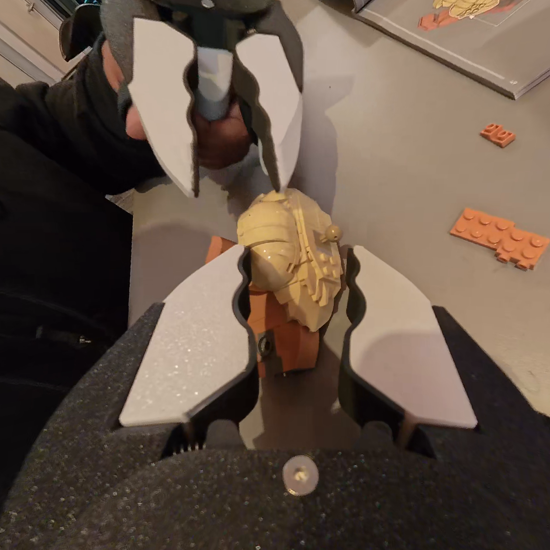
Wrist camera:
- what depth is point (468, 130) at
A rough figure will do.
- Around 17 centimetres.
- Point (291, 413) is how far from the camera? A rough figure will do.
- Estimated at 17 centimetres.
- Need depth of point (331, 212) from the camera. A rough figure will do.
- Roughly 20 centimetres.
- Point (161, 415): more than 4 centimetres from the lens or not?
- yes
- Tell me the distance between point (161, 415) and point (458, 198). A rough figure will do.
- 17 centimetres
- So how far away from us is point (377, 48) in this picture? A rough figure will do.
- Somewhere near 24 centimetres.
